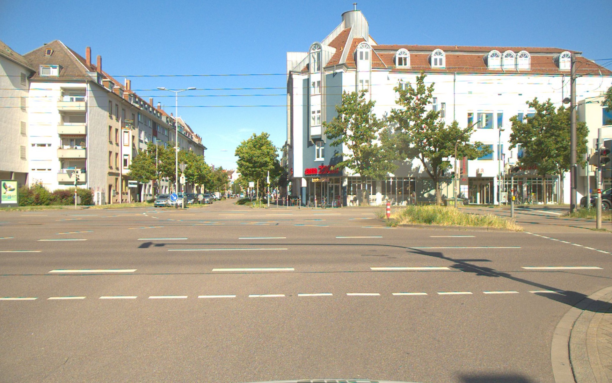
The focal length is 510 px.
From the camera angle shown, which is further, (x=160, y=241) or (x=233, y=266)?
(x=160, y=241)

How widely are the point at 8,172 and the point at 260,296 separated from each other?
57389mm

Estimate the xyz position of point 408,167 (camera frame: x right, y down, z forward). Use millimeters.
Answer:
(10564, -2194, 55674)

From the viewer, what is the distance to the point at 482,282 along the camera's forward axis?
8.31m

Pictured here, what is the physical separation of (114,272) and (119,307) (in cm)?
298

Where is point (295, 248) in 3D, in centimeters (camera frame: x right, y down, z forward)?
(-39, 144, 1299)

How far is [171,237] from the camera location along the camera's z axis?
53.4 ft

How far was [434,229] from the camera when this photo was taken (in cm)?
1843

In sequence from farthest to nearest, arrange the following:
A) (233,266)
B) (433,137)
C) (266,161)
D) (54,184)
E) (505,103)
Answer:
(266,161) > (54,184) > (505,103) > (433,137) > (233,266)

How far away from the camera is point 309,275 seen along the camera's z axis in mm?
8997

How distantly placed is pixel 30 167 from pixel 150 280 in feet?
195

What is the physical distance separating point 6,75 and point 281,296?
192 feet

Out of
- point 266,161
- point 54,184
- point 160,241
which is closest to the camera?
point 160,241

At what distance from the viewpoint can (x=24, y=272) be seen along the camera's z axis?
9.52 meters

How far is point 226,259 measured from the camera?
11192 millimetres

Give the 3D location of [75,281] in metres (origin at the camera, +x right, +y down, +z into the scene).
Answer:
(-3.95, 1.48, 8.61)

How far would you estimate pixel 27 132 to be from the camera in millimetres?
59246

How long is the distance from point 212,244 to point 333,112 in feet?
134

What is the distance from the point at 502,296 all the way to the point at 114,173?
2720 inches

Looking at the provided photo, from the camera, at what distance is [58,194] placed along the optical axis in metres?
55.0

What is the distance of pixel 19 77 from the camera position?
189 feet

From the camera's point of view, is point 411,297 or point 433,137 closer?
point 411,297
